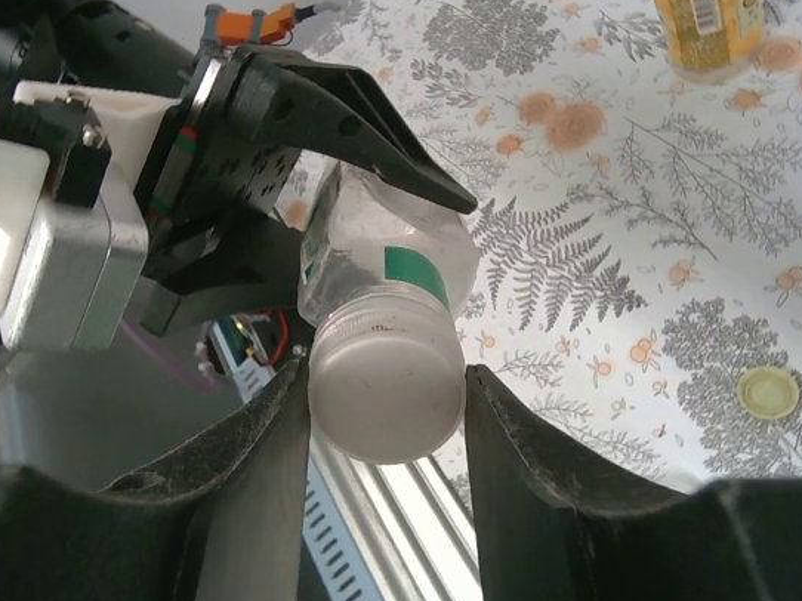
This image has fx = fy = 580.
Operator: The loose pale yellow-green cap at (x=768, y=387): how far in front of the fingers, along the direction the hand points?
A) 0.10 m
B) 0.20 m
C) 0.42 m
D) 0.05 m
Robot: A)
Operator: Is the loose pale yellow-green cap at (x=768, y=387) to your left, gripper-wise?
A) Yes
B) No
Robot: B)
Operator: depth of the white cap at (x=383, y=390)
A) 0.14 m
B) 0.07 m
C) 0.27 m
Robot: A)
